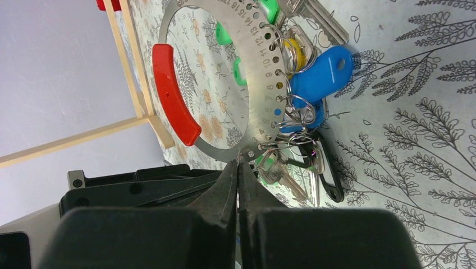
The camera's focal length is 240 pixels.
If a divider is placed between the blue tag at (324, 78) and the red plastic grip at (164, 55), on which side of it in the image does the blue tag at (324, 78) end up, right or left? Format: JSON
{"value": "right"}
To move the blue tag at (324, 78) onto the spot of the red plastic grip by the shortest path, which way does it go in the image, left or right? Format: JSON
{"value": "left"}
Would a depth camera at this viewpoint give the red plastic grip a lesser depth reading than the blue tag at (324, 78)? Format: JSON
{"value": "no"}
